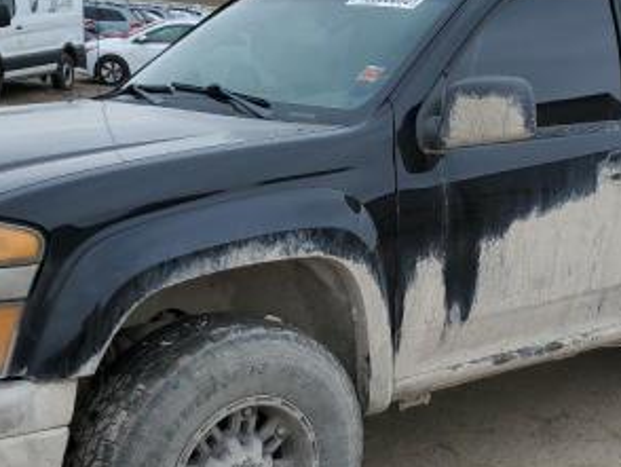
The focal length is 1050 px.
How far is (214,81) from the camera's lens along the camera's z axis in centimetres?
368

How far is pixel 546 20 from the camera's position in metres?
3.53

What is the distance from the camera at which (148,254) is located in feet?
8.33

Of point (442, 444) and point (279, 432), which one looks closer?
point (279, 432)

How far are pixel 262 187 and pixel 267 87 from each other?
2.58ft

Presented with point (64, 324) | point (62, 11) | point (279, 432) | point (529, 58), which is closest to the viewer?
point (64, 324)

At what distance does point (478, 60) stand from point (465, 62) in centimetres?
6

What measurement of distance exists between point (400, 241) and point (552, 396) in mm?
1866

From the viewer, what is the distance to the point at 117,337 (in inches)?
113

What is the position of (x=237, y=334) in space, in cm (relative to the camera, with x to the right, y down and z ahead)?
(-19, 27, 273)

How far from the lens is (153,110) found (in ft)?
11.6

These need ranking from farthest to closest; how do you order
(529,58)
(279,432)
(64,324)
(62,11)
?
1. (62,11)
2. (529,58)
3. (279,432)
4. (64,324)

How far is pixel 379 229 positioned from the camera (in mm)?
2979

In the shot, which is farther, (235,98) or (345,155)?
(235,98)

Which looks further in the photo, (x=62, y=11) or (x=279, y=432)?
(x=62, y=11)

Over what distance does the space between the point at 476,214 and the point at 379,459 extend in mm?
1188

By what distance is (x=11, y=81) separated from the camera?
17.6 m

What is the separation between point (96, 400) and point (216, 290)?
590mm

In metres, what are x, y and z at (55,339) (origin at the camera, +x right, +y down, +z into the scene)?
(-0.58, 0.24, 2.43)

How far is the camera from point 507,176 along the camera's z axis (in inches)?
128

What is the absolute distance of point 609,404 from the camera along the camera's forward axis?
4470 millimetres

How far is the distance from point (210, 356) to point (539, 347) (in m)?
1.33

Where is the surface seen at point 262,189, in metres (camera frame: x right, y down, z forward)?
(-0.12, -0.12, 2.78)
